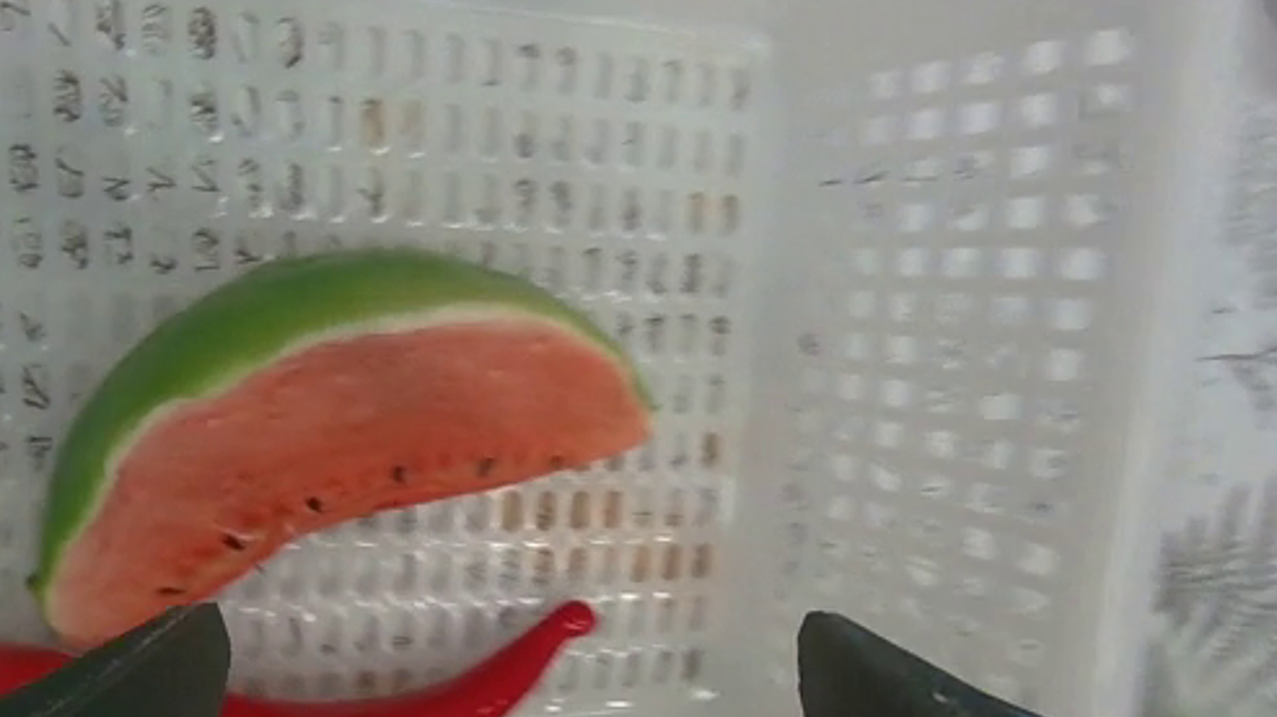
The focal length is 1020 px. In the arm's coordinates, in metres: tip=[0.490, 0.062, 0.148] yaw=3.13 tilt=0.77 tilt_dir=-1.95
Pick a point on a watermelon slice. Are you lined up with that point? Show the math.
Watermelon slice: at (340, 386)
Going straight down, the gripper lands at: (375, 517)
Error right in the picture ≈ -0.012 m
Error up in the picture ≈ 0.033 m
Picture right, in the arm's axes = (cos(yaw), sin(yaw)) = (cos(3.13), sin(3.13)) = (-1.000, 0.012)
Picture up, in the arm's axes = (-sin(yaw), cos(yaw)) = (-0.012, -1.000)
Move = error right × picture right + error up × picture up = -0.012 × (-1.000, 0.012) + 0.033 × (-0.012, -1.000) = (0.012, -0.033) m
New position = tip + move = (0.490, 0.062) + (0.012, -0.033) = (0.502, 0.029) m
Distance to move = √(0.012² + (-0.033)²) = 0.035 m
Lined up (within 0.02 m)? 0.035 ≥ 0.02, so no
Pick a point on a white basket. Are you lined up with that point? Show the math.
White basket: at (863, 146)
Going straight down, the gripper lands at: (375, 517)
Error right in the picture ≈ 0.122 m
Error up in the picture ≈ 0.091 m
Picture right, in the arm's axes = (cos(yaw), sin(yaw)) = (cos(3.13), sin(3.13)) = (-1.000, 0.012)
Picture up, in the arm's axes = (-sin(yaw), cos(yaw)) = (-0.012, -1.000)
Move = error right × picture right + error up × picture up = 0.122 × (-1.000, 0.012) + 0.091 × (-0.012, -1.000) = (-0.123, -0.090) m
New position = tip + move = (0.490, 0.062) + (-0.123, -0.090) = (0.367, -0.028) m
Distance to move = √((-0.123)² + (-0.090)²) = 0.152 m
Lined up (within 0.02 m)? 0.152 ≥ 0.02, so no
